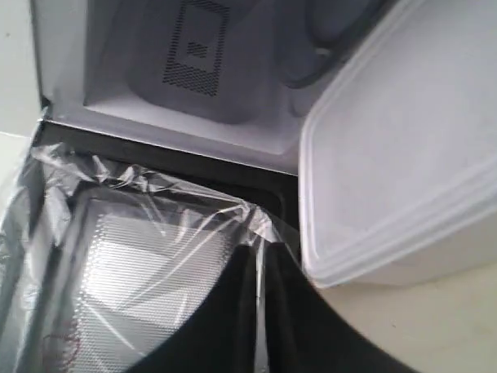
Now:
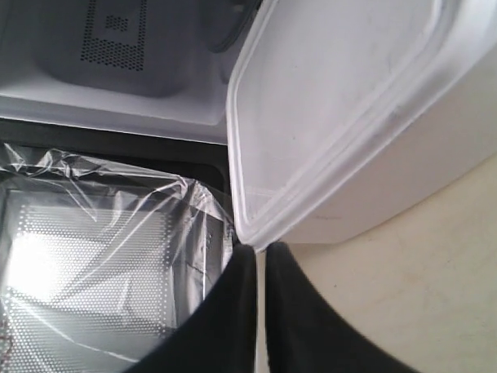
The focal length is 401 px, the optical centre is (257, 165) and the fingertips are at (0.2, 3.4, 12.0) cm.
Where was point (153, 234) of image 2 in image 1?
[212, 253]
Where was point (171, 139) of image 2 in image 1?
[237, 164]
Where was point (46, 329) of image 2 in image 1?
[110, 334]
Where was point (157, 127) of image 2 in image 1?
[224, 151]
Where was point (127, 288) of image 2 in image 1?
[185, 303]
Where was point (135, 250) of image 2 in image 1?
[196, 267]
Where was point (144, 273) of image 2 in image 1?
[201, 289]
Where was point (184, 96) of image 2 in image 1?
[252, 125]
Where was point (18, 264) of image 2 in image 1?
[91, 269]
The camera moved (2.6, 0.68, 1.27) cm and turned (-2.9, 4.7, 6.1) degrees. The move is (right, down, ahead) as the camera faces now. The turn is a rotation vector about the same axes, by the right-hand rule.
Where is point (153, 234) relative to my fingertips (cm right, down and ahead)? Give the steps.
Same point in image 1: (212, 253)
Lens distortion: small
Without the rotation = (212, 253) rotated by (2.9, -4.7, -6.1) degrees = (188, 239)
Disparity in x = 188 - 153 = 35 px
Pixels from centre = 188 - 257 = -69 px
Depth = (focal length · move right - pixels from centre · move ahead) / disparity = (401 · 2.6 - (-69) · 1.27) / 35 = (1042.6 - (-87.63)) / 35 = 1130.23 / 35 = 32.3 cm
Right of the camera = (x - centre x) · depth / focal length = (153 - 257) · 32.3 / 401 = -8.4 cm
Down from the camera = (y - centre y) · depth / focal length = (234 - 165) · 32.3 / 401 = 5.6 cm
Offset = (right, down, depth) - fingertips = (-8.4, 5.6, 32.3) - (0.2, 3.4, 12.0) = (-8.6, 2.2, 20.3) cm
Between the fingers? no
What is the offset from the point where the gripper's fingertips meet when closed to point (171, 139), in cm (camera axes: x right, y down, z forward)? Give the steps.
Same point in image 1: (237, 164)
Lens distortion: small
Without the rotation = (237, 164) rotated by (2.9, -4.7, -6.1) degrees = (203, 148)
Disparity in x = 203 - 171 = 32 px
Pixels from centre = 203 - 257 = -54 px
Depth = (focal length · move right - pixels from centre · move ahead) / disparity = (401 · 2.6 - (-54) · 1.27) / 32 = (1042.6 - (-68.58)) / 32 = 1111.18 / 32 = 34.7 cm
Right of the camera = (x - centre x) · depth / focal length = (171 - 257) · 34.7 / 401 = -7.4 cm
Down from the camera = (y - centre y) · depth / focal length = (139 - 165) · 34.7 / 401 = -2.2 cm
Offset = (right, down, depth) - fingertips = (-7.4, -2.2, 34.7) - (0.2, 3.4, 12.0) = (-7.6, -5.6, 22.7) cm
Between the fingers? no
